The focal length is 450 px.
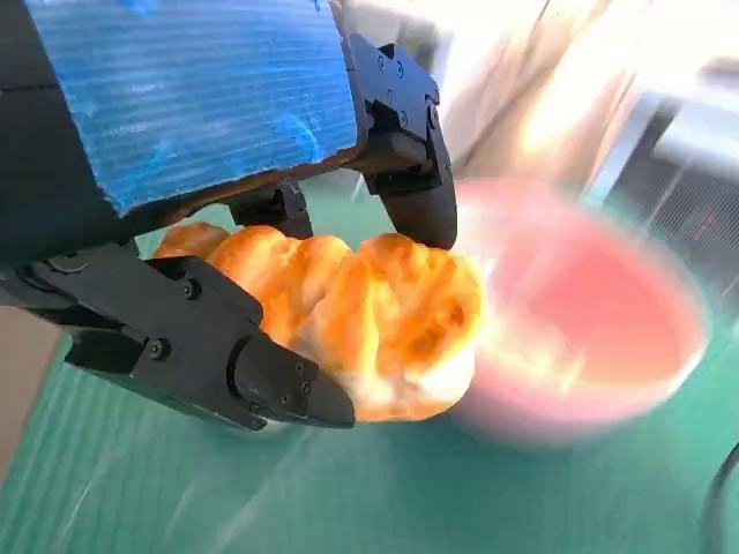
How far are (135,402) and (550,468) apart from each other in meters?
0.27

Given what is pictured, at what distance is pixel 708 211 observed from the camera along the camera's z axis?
3.601 ft

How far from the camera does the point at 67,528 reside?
231mm

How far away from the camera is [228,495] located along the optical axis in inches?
9.98

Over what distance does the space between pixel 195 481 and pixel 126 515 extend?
37 mm

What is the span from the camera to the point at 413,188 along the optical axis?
0.428 ft

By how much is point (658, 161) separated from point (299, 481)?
1177 mm

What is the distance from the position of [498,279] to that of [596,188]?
99.1 cm

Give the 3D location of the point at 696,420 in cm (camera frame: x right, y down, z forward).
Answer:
(24.8, 10.6, 33.8)

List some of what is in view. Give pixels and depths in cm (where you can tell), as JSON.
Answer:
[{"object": "blurred bowl", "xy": [589, 335], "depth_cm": 35.1}, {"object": "bread roll", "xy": [370, 317]}]

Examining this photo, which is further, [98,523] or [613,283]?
[613,283]

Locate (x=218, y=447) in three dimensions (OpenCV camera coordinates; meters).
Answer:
(-0.090, 0.101, 0.273)

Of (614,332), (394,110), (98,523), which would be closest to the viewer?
(394,110)

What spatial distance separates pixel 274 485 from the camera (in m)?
0.26

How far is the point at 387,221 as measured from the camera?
47.4cm

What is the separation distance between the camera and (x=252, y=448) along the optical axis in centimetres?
27.5

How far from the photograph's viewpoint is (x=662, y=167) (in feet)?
3.57
